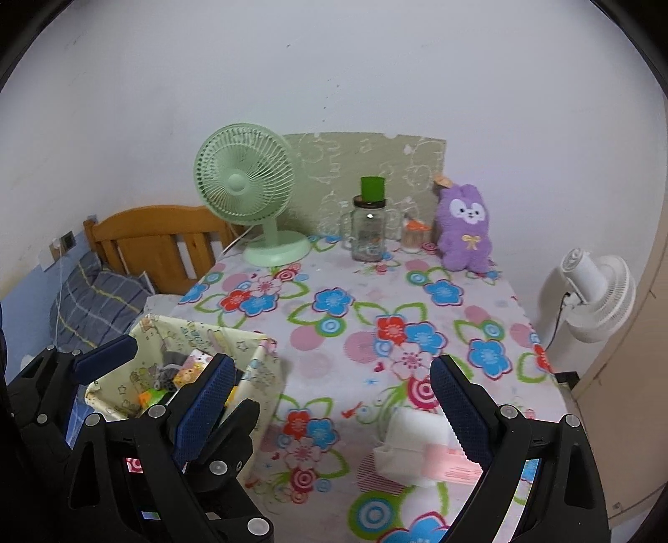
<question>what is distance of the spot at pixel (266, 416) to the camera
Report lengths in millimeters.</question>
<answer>About 256 mm.</answer>
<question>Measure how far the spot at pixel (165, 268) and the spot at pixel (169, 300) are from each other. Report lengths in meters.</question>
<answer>I'd say 0.328 m.</answer>
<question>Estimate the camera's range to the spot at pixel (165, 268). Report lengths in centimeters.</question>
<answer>Looks like 85.4 cm.</answer>
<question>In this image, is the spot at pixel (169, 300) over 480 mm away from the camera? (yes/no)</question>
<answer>Yes.</answer>
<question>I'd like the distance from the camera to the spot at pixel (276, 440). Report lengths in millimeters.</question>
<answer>Roughly 253 mm.</answer>
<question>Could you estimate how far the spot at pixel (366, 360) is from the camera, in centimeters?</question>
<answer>35.0 cm or so.</answer>
